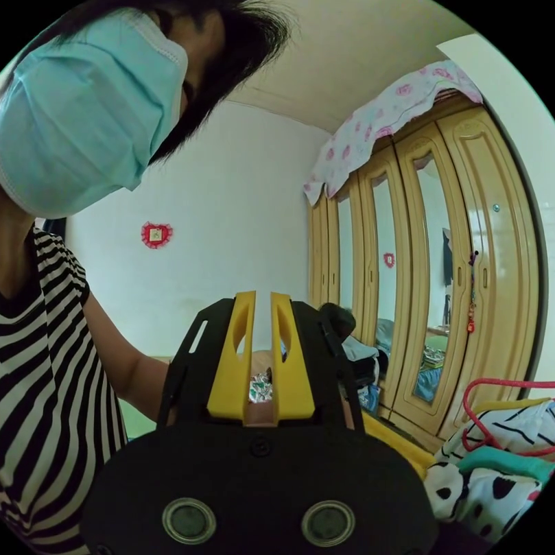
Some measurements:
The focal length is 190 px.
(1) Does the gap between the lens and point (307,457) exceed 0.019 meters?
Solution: yep
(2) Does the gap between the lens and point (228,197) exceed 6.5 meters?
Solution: nope
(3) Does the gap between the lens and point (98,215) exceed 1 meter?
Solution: yep
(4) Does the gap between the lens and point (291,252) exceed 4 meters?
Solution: nope
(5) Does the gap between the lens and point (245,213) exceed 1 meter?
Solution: yep
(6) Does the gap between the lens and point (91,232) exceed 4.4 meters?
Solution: nope
